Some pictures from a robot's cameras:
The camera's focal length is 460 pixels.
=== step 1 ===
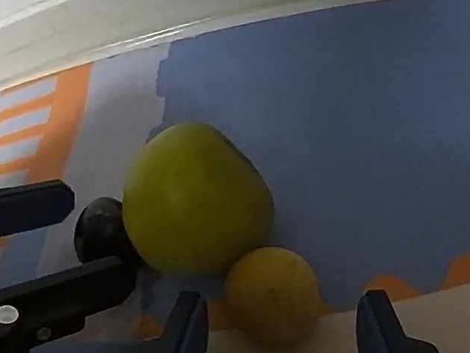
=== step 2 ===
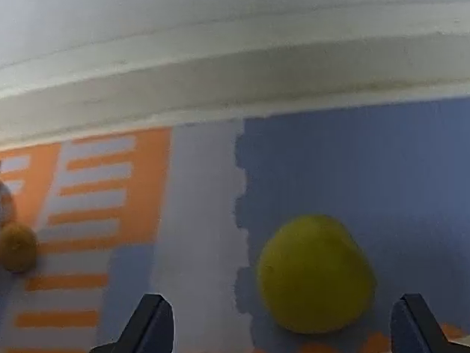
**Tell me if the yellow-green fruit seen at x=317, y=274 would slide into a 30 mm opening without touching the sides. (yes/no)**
No

